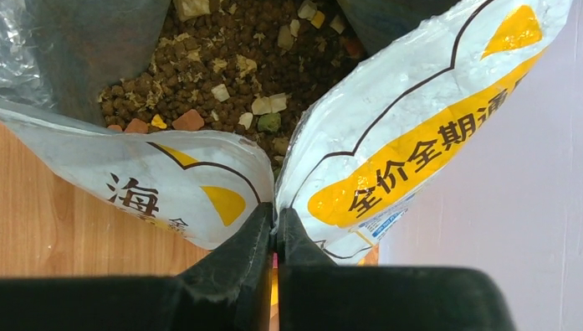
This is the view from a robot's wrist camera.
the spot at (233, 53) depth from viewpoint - 22.9 centimeters
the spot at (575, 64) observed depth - 42.5 centimeters
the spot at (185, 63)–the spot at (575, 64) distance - 45.5 centimeters
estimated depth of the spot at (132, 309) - 3.2 centimeters
